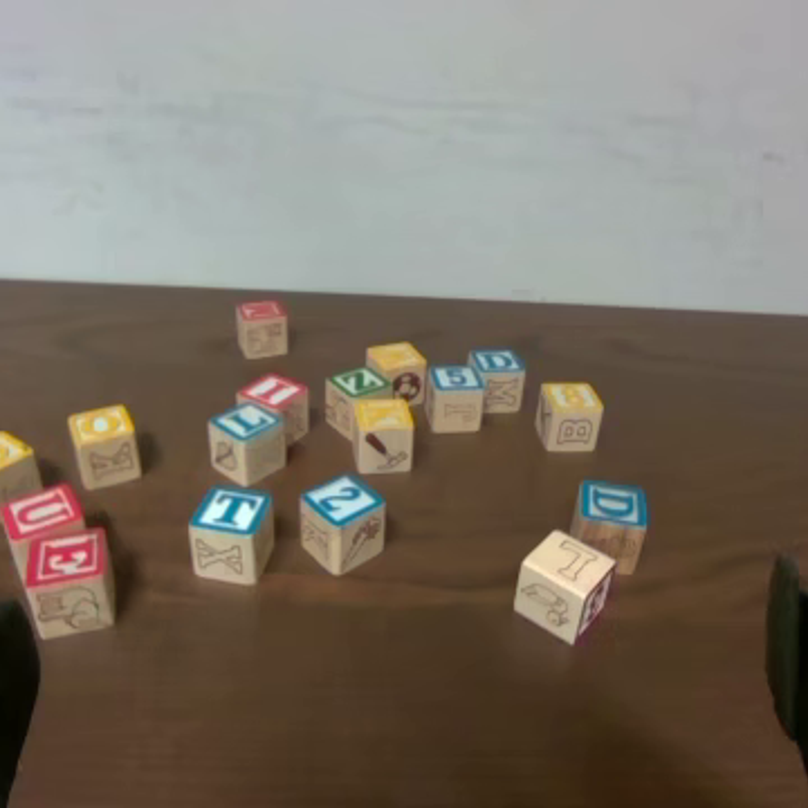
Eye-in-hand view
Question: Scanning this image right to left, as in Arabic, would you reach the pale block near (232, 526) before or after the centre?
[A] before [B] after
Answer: B

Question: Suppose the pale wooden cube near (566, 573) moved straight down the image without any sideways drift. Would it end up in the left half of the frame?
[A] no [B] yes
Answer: A

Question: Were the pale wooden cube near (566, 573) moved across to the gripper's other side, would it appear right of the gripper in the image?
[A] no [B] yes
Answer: A

